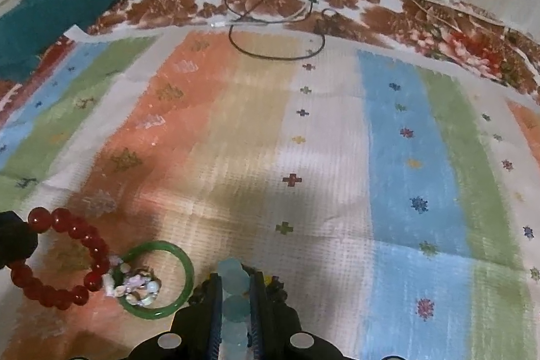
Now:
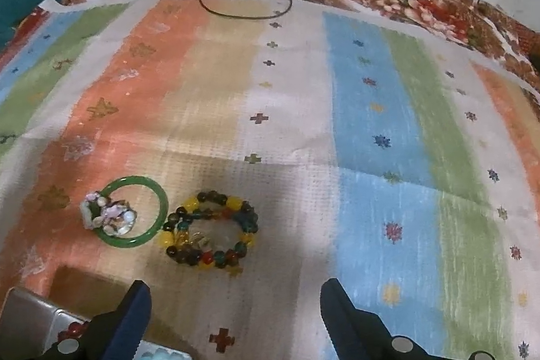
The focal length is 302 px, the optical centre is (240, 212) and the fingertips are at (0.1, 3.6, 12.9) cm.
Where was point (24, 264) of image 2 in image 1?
[44, 325]
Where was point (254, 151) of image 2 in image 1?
[286, 219]
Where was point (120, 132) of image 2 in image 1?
[145, 189]
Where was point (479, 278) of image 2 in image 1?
[506, 351]
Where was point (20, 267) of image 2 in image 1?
[40, 327]
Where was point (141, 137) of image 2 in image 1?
[166, 197]
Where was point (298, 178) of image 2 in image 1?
[331, 252]
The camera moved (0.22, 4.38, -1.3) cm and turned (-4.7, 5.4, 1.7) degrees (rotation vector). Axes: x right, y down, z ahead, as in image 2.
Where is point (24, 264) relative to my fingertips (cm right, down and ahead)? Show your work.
Same point in image 1: (44, 325)
Lens distortion: too large to triangulate
Estimated depth ≈ 22.6 cm
Right of the camera ≈ -20.1 cm
Down from the camera ≈ 4.9 cm
Offset = (right, down, depth) - fingertips = (-20.1, 4.9, 22.6) - (0.1, 3.6, 12.9) = (-20.2, 1.3, 9.7) cm
Would the fingertips close on that exact spot? no
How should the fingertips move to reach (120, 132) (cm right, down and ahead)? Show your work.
Same point in image 1: (145, 189)
Lens distortion: too large to triangulate
Estimated depth ≈ 30.8 cm
Right of the camera ≈ -13.3 cm
Down from the camera ≈ -8.9 cm
Offset = (right, down, depth) - fingertips = (-13.3, -8.9, 30.8) - (0.1, 3.6, 12.9) = (-13.4, -12.5, 17.9) cm
Would the fingertips close on that exact spot? no
